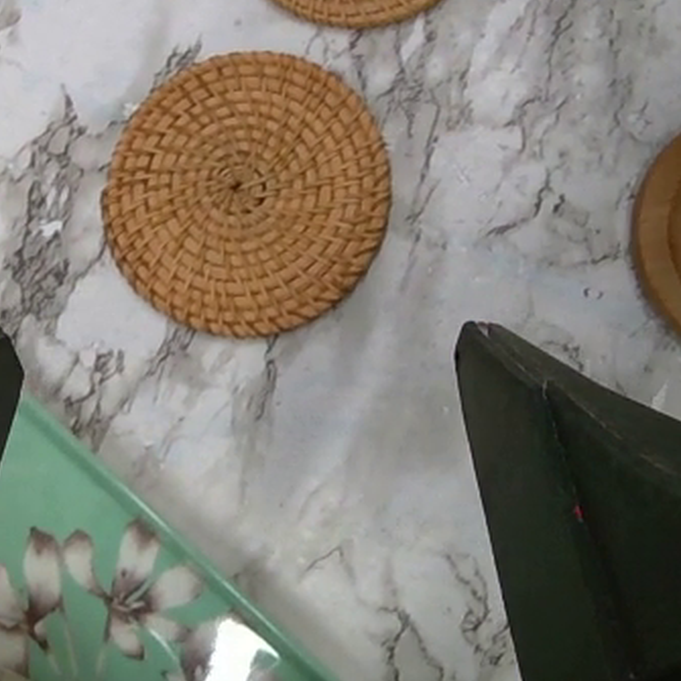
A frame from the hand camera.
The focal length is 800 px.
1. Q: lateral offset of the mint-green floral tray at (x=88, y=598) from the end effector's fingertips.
Left by 5.7 cm.
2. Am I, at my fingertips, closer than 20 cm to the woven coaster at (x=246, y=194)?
Yes.
